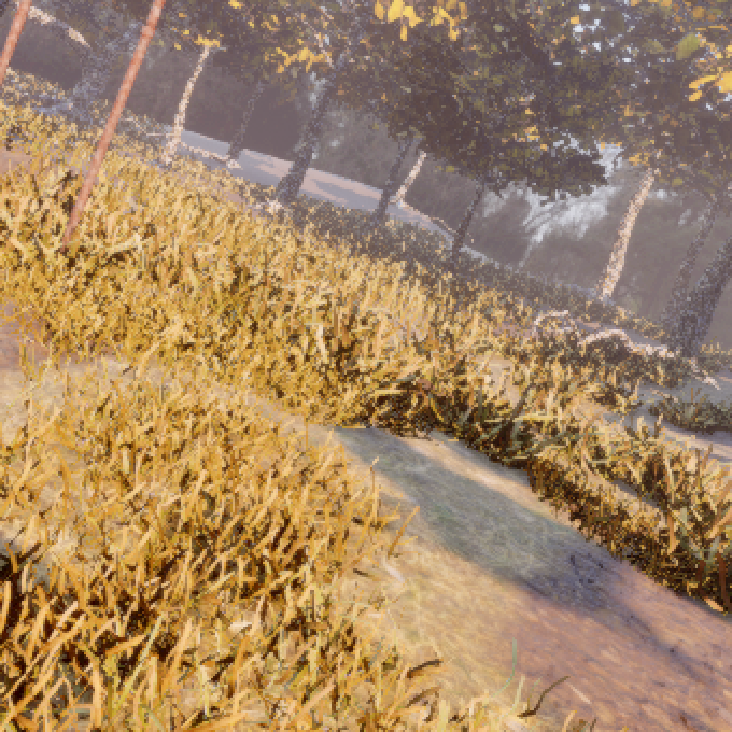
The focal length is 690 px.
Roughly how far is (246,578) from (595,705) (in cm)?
274

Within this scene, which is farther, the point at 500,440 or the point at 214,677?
the point at 500,440

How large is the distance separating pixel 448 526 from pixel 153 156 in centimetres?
5983

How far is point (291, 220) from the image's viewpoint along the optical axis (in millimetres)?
46959

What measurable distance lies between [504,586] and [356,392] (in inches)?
128

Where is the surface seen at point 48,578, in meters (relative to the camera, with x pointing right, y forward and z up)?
(-1.88, 4.08, -1.23)

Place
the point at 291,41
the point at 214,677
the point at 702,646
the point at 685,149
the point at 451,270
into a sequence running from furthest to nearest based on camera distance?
the point at 291,41
the point at 685,149
the point at 451,270
the point at 702,646
the point at 214,677

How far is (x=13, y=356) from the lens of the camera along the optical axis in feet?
22.9

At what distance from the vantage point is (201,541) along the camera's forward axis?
4.96 metres

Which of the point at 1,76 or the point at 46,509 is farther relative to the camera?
the point at 1,76

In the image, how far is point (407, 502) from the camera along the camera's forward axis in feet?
24.2

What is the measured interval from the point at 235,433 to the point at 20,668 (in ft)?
12.2

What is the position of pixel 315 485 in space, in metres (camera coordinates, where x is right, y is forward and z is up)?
(-0.51, 6.69, -1.09)

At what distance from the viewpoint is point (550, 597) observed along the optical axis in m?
6.77

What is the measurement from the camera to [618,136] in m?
52.6

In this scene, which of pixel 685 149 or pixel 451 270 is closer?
pixel 451 270

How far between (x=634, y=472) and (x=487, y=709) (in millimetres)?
9147

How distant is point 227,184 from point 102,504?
57.5m

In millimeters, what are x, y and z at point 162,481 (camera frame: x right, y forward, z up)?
(-1641, 5523, -893)

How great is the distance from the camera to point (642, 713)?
5542mm

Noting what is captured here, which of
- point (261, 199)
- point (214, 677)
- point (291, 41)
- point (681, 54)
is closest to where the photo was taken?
point (214, 677)

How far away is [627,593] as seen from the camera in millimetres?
7832

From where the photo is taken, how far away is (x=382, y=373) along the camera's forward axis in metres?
10.4
